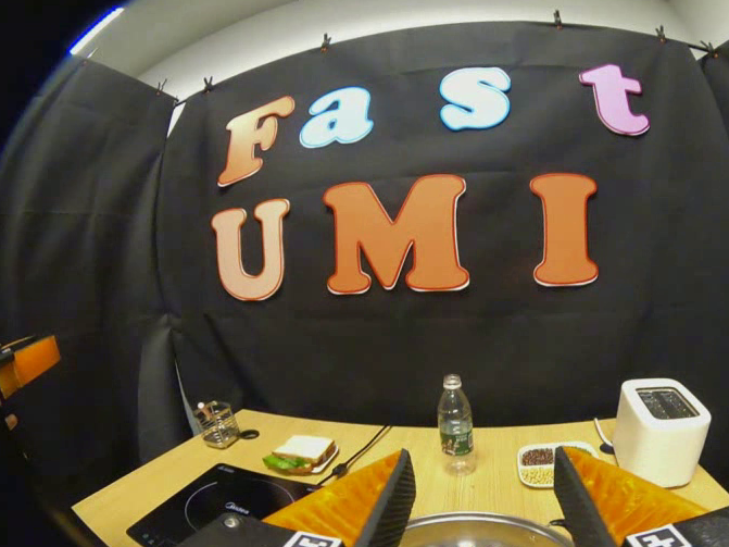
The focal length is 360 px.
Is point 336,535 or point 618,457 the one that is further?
point 618,457

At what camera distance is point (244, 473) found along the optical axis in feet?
1.775

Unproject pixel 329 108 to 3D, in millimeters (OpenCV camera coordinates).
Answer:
(-145, -557, 950)

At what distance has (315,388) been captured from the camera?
953mm

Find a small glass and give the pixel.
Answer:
[218,424]

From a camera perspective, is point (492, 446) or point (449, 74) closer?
point (492, 446)

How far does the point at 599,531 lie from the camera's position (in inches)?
2.04

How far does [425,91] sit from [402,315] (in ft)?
2.279

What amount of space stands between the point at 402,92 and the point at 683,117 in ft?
2.700

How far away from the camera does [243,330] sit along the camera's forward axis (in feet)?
3.396

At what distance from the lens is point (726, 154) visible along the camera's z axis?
1.732 feet

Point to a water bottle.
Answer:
(455, 425)

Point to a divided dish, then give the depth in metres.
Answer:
(537, 463), 0.495 metres

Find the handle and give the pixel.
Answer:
(560, 524)

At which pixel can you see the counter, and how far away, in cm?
[499, 484], 48.0 cm

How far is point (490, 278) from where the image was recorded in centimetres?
78.7

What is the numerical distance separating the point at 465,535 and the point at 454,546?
0.085ft

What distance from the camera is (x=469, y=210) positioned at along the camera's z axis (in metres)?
0.793

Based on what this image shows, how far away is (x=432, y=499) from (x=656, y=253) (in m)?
0.818

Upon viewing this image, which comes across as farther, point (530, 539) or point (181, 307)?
point (181, 307)

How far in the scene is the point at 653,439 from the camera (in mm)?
311

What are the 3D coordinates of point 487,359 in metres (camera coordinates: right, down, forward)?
(0.294, 0.240, 0.794)

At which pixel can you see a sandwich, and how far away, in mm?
[301, 454], 621 mm
